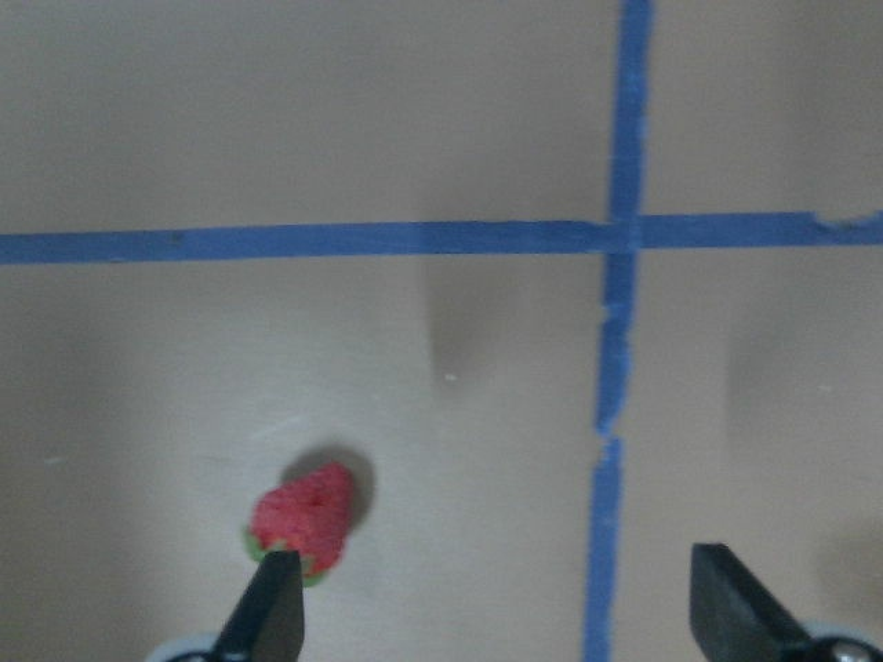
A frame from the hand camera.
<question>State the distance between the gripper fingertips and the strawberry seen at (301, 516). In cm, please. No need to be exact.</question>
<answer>6 cm</answer>
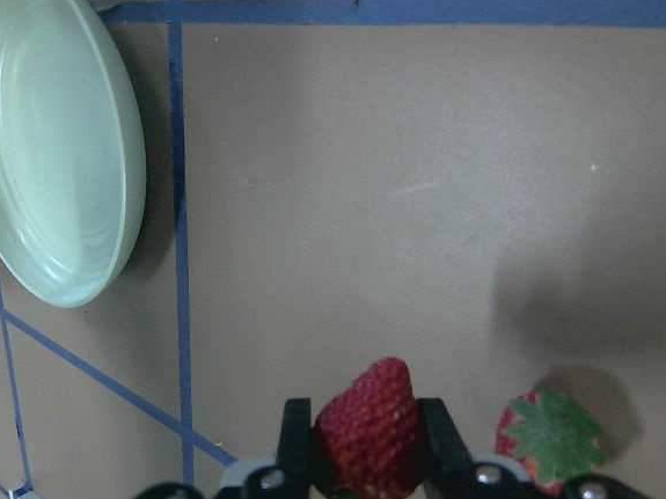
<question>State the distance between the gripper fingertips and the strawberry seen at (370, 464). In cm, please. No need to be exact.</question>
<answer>3 cm</answer>
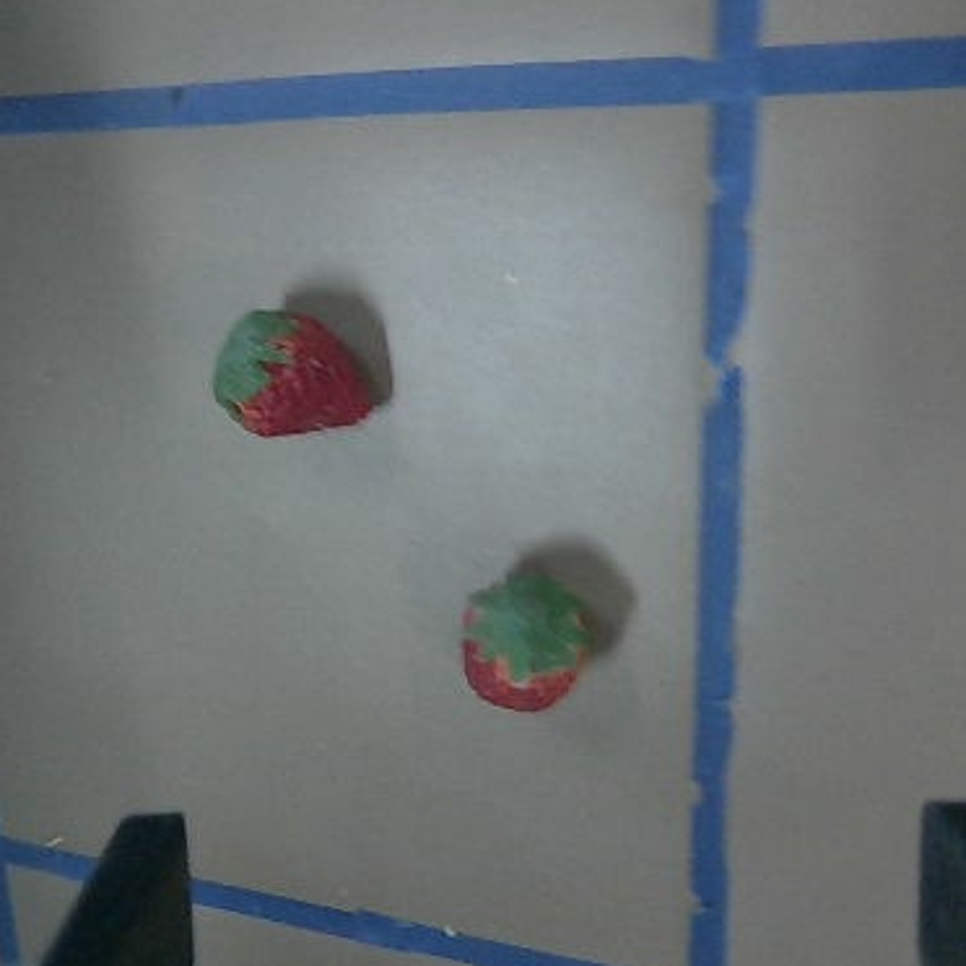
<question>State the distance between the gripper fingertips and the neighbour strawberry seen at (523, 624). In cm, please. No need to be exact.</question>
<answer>12 cm</answer>
